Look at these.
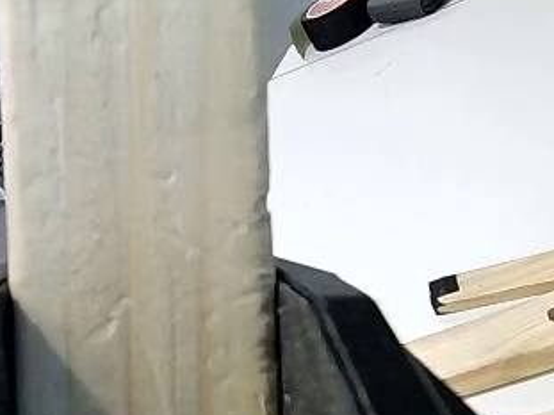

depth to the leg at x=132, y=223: 76 mm
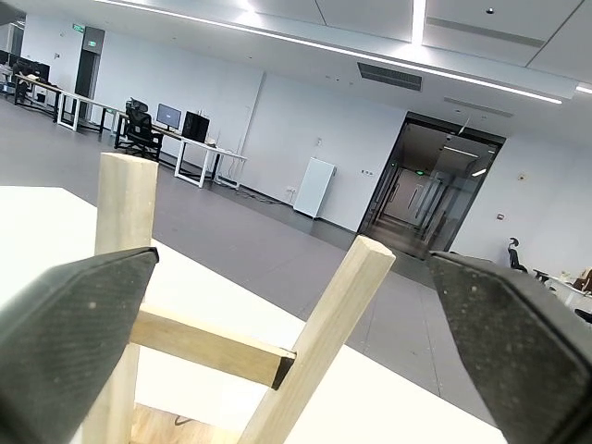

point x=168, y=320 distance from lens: 183 mm
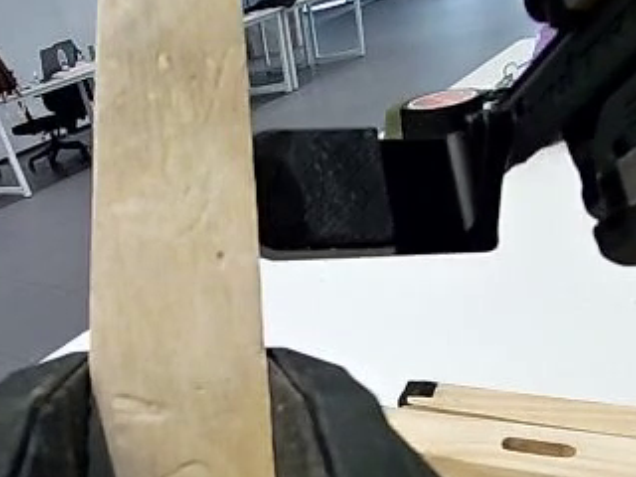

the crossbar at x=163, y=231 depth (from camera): 99 mm
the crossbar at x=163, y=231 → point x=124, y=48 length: 36 mm
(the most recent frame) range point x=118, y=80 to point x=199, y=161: 22 mm
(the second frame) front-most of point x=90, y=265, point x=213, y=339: point x=90, y=265
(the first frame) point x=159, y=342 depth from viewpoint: 75 mm
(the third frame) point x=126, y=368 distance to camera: 87 mm
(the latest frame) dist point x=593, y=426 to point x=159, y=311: 312 mm
